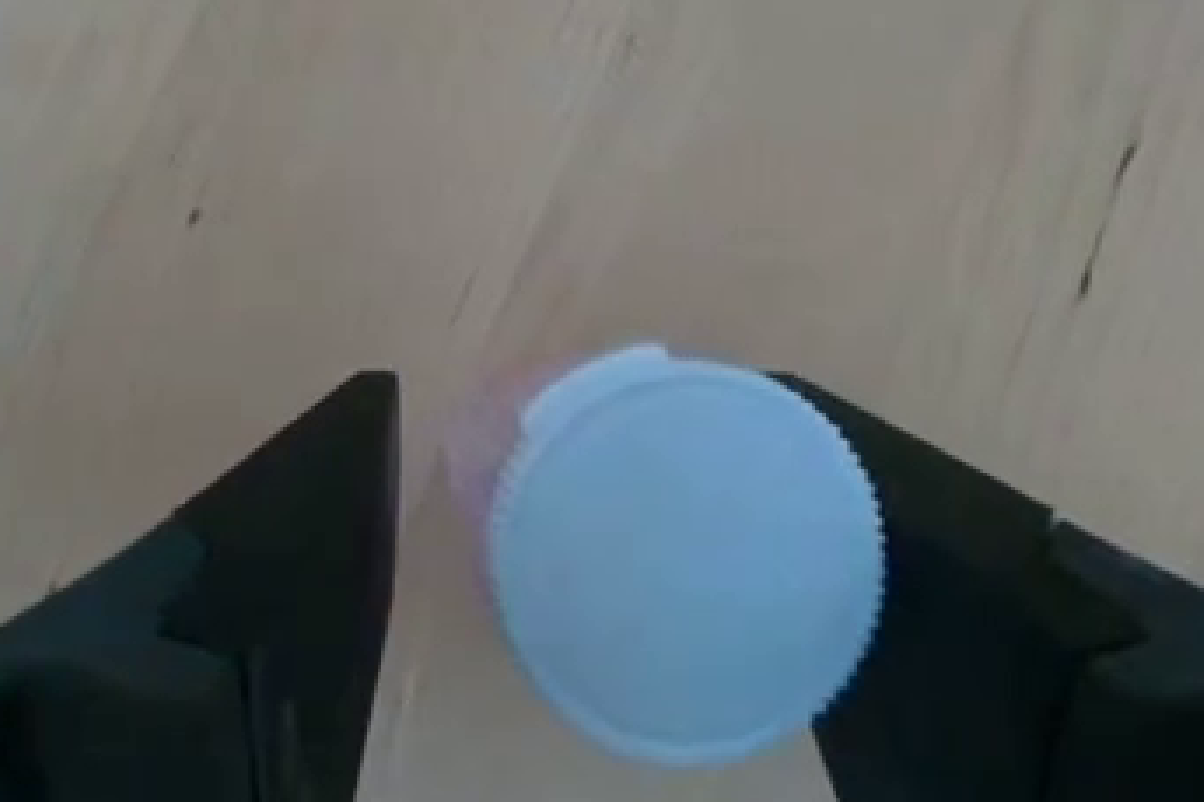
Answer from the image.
the white cap at (687, 534)_width = 0.026m
